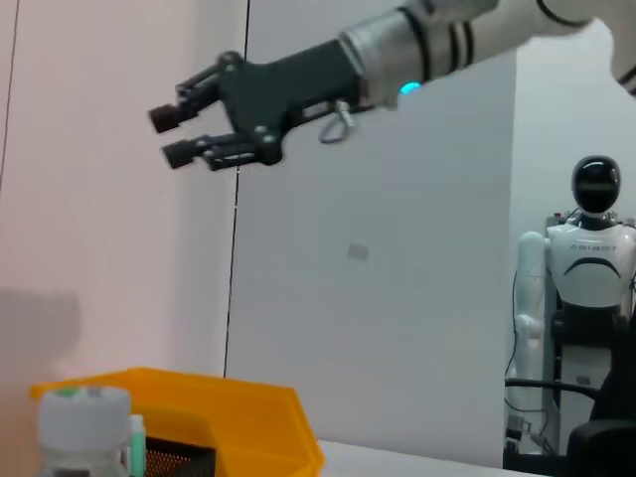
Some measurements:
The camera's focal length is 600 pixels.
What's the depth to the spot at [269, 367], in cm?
86.7
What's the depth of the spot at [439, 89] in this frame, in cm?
81.8
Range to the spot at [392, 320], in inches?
32.2
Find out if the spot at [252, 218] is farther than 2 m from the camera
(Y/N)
N.
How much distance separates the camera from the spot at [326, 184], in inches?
33.7
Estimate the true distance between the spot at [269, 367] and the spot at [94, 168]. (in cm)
37.5
